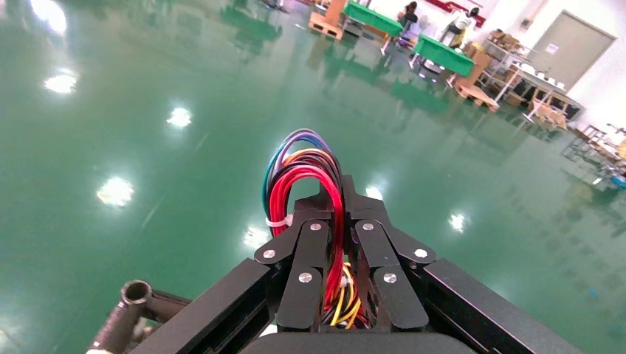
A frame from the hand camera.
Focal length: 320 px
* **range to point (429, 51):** 3.50m
